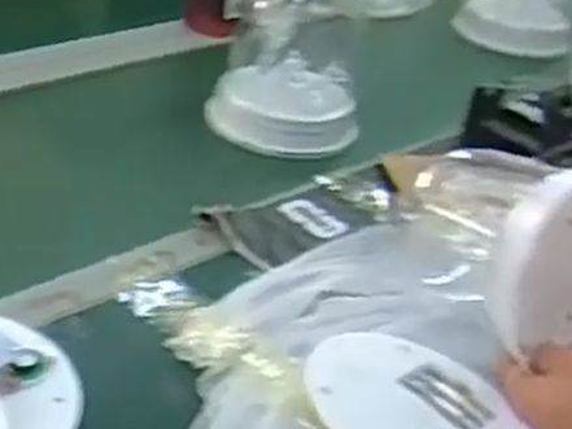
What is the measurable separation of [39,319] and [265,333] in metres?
0.16

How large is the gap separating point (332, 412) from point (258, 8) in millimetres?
494

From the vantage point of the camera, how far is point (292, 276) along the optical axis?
2.555 feet

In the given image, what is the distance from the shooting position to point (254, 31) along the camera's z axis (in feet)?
3.33

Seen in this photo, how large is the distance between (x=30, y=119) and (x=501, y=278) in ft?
2.37

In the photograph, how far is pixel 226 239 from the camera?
2.739 feet

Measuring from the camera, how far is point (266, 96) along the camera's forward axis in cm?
101.9

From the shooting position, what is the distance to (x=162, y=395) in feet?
2.18

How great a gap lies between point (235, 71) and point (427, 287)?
1.124 ft

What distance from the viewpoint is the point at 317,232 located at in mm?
880

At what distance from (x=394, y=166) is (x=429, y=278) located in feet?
0.63

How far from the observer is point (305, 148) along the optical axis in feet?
3.43

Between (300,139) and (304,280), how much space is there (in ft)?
0.97

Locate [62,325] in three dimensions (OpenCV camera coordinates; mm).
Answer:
(-155, 78, 693)

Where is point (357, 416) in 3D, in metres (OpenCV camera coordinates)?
(0.041, 0.121, 0.630)

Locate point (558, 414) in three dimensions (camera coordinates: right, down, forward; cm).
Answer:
(16.3, 12.1, 66.1)

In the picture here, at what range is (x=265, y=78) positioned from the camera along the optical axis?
3.349ft

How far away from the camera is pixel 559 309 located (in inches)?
28.91
